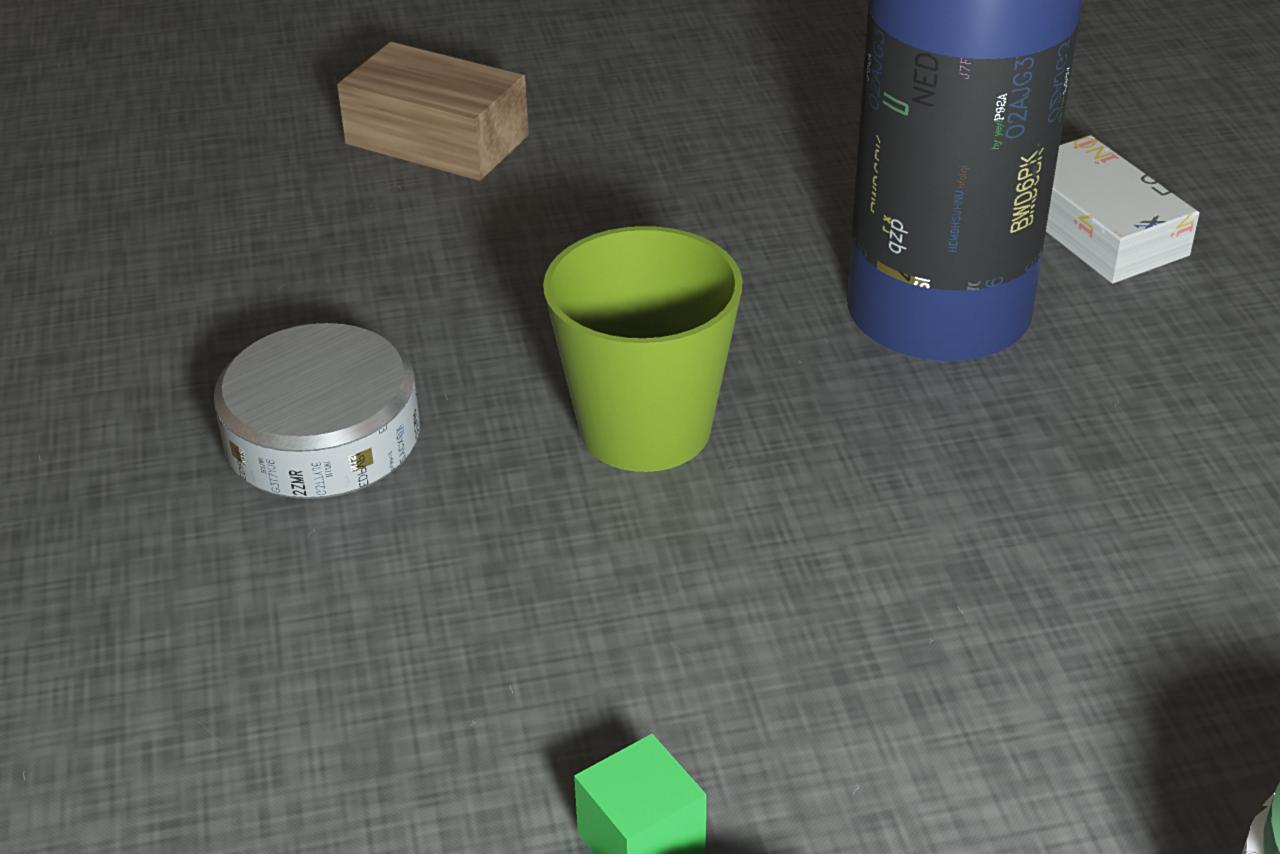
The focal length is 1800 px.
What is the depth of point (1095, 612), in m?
0.704
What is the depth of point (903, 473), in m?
0.768
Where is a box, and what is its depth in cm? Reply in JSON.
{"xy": [1116, 213], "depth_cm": 86.9}
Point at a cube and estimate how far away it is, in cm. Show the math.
Position in the image: (640, 804)
Edge pixels: (575, 793), (704, 793)
Apparent span = 704 - 575 = 129 px
Real span ≈ 4.4 cm
Distance = focal length × real span / apparent span = 1800 × 4.4 / 129 = 61.4 cm
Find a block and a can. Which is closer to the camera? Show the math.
Block: at (434, 110), depth ≈ 93.3 cm
Can: at (317, 410), depth ≈ 75.1 cm
Compare the depths: 75.1 < 93.3
Closer to the camera: can
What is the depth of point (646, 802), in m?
0.598
